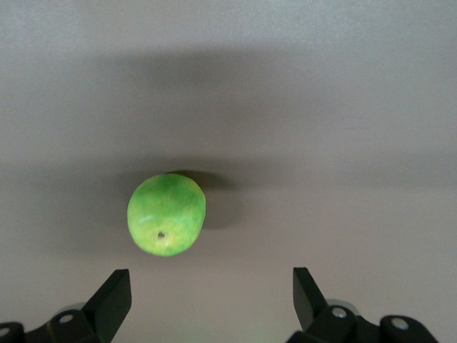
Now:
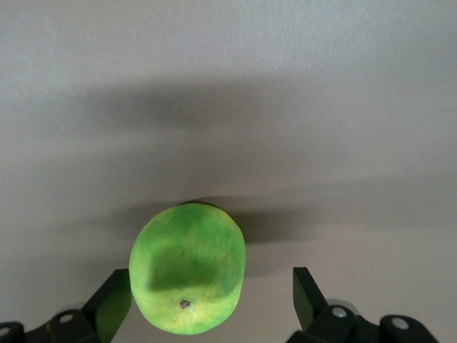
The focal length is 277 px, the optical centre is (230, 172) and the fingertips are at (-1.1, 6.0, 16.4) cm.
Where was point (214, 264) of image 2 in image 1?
[181, 212]
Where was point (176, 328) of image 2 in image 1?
[154, 250]
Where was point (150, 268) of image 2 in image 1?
[141, 211]
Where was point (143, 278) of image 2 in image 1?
[136, 216]
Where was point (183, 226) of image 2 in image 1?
[164, 187]
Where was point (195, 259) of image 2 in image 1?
[169, 208]
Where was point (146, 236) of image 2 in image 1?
[139, 191]
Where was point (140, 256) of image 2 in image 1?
[135, 203]
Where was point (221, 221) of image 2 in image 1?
[189, 187]
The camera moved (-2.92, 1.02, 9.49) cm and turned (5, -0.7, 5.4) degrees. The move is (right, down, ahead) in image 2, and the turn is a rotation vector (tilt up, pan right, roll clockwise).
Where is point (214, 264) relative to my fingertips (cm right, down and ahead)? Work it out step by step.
Match in image 1: (181, 212)
Lens distortion: small
Without the rotation = (181, 212) rotated by (-5, 0.7, -5.4) degrees = (189, 241)
Shift in x = 189 - 214 = -25 px
Pixels from centre = 189 - 230 = -41 px
Depth = (focal length · move right - pixels from centre · move ahead) / shift = (277 · (-2.92) - (-41) · 9.49) / (-25) = (-808.84 - (-389.09)) / (-25) = -419.75 / (-25) = 16.8 cm
Right of the camera = (x - centre x) · depth / focal length = (214 - 230) · 16.8 / 277 = -1.0 cm
Down from the camera = (y - centre y) · depth / focal length = (264 - 172) · 16.8 / 277 = 5.6 cm
From the fingertips = (right, down, depth) - fingertips = (-1.0, 5.6, 16.8) - (-1.1, 6.0, 16.4) = (0.1, -0.4, 0.4) cm
Between the fingers? yes
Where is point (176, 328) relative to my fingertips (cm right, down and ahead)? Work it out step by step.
Match in image 1: (154, 250)
Lens distortion: small
Without the rotation = (154, 250) rotated by (-5, 0.7, -5.4) degrees = (164, 283)
Shift in y = 283 - 328 = -45 px
Pixels from centre = 283 - 172 = 111 px
Depth = (focal length · move down - pixels from centre · move ahead) / shift = (277 · 1.02 - 111 · 9.49) / (-45) = (282.54 - 1053.39) / (-45) = -770.85 / (-45) = 17.1 cm
Right of the camera = (x - centre x) · depth / focal length = (176 - 230) · 17.1 / 277 = -3.3 cm
Down from the camera = (y - centre y) · depth / focal length = (328 - 172) · 17.1 / 277 = 9.6 cm
From the fingertips = (right, down, depth) - fingertips = (-3.3, 9.6, 17.1) - (-1.1, 6.0, 16.4) = (-2.2, 3.6, 0.7) cm
Between the fingers? no
